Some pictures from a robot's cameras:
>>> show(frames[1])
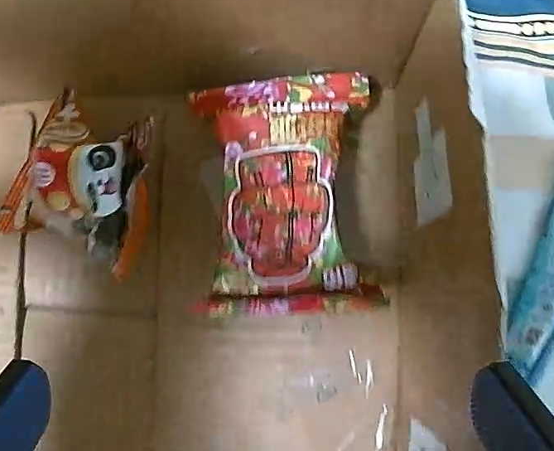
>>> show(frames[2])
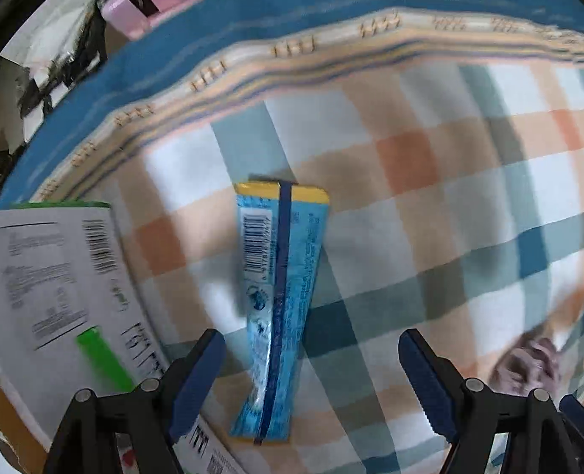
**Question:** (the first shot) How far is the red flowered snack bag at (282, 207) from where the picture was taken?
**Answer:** About 8.5 inches

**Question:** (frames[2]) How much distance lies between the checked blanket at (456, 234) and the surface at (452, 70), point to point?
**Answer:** About 3.2 inches

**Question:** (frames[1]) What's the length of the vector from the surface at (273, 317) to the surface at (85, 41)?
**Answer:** About 6.0 inches

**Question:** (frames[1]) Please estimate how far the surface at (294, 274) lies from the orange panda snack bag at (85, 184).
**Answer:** About 3.8 inches

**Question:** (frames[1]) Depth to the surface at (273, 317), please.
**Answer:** About 9.4 inches

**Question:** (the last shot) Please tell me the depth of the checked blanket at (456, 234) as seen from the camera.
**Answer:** About 3.9 inches

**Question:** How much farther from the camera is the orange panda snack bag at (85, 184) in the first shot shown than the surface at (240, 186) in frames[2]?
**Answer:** 4.0 inches

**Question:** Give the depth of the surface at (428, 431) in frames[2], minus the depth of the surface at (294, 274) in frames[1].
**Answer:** -3.9 inches

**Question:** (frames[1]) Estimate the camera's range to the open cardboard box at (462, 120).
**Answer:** About 6.1 inches

